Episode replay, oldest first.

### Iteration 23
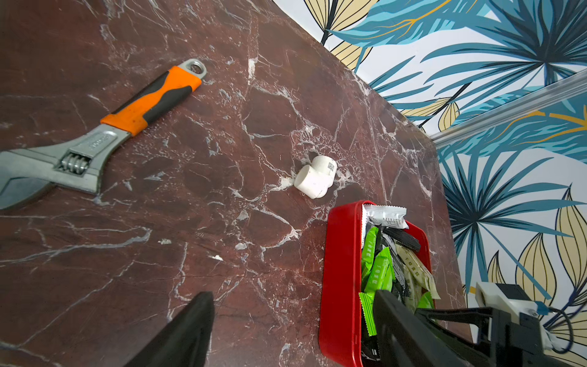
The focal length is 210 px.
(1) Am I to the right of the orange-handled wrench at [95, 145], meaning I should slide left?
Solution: Yes.

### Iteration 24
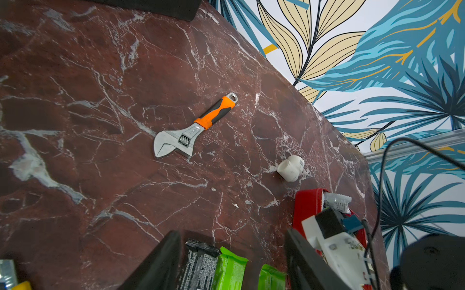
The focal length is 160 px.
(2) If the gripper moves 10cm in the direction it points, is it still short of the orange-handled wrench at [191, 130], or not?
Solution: Yes.
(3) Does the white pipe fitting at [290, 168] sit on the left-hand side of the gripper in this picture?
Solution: No.

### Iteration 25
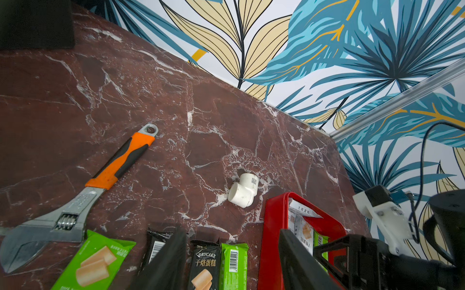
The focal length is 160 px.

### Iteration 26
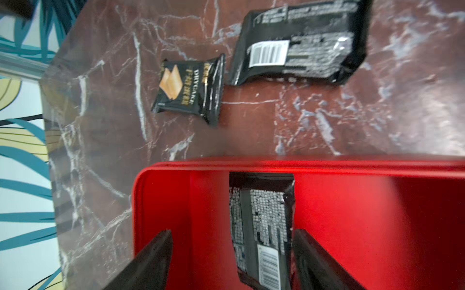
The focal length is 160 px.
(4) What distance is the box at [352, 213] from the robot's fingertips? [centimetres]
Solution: The Euclidean distance from the gripper fingertips to the box at [352, 213] is 7.5cm.
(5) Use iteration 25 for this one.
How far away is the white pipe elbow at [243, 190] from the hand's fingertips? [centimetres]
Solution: The distance separating the white pipe elbow at [243, 190] from the fingertips is 19.7cm.
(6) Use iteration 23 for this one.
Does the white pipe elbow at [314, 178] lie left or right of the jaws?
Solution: The lateral correction needed for the white pipe elbow at [314, 178] is to the right.
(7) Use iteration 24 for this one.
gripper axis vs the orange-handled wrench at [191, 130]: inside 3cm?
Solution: No.
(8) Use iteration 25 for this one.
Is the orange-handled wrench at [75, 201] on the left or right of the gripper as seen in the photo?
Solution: Relative to the end effector, the orange-handled wrench at [75, 201] falls on the left.
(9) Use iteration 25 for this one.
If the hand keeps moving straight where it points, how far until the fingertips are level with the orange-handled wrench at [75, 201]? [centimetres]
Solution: Counting only the direction the gripper points, the orange-handled wrench at [75, 201] is ahead of the jaw tips by 7.6cm.
